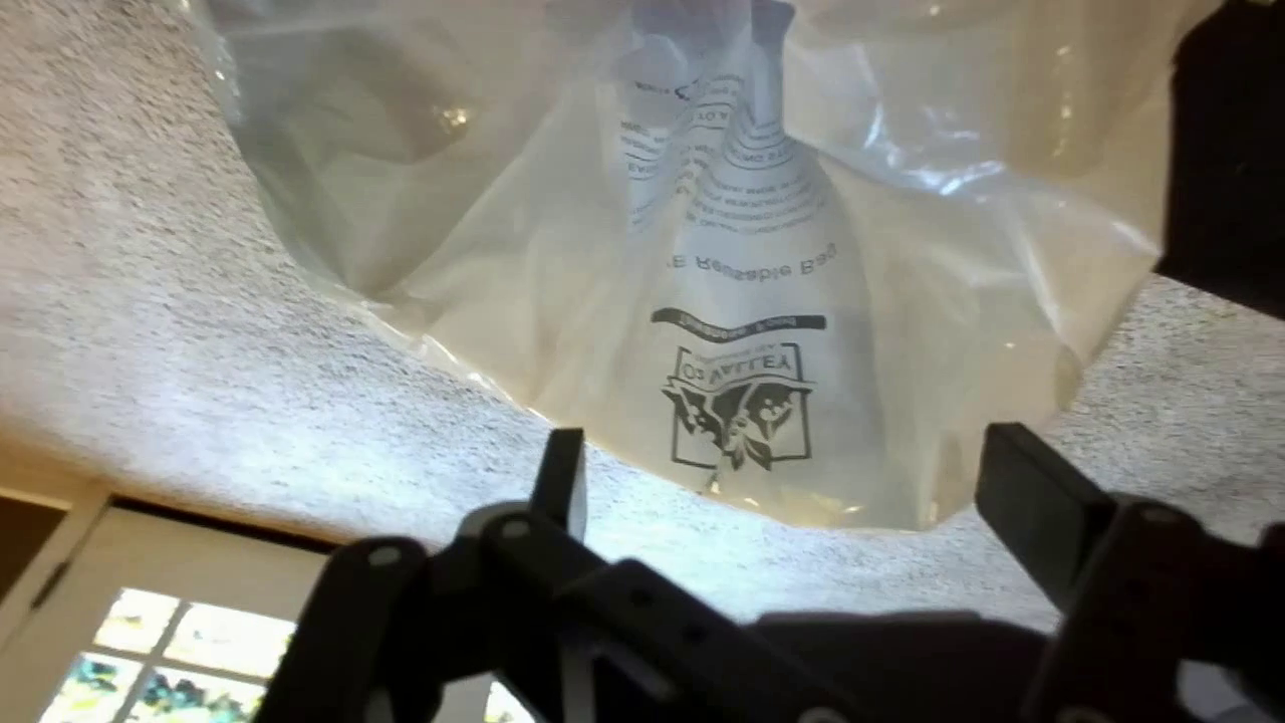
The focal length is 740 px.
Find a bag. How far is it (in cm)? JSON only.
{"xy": [756, 224], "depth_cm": 35.7}
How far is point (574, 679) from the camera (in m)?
0.097
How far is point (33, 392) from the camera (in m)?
1.844
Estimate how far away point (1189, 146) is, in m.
0.501
